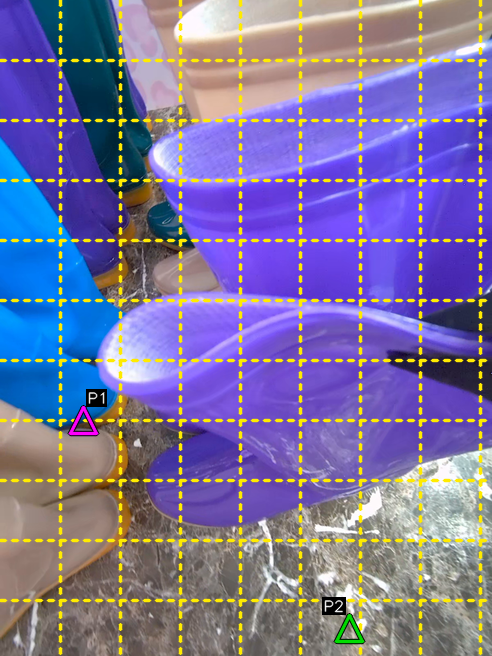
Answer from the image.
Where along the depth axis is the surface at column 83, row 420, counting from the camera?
296 mm.
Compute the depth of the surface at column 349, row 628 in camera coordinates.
218 mm.
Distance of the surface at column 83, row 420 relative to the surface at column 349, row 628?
307 mm.
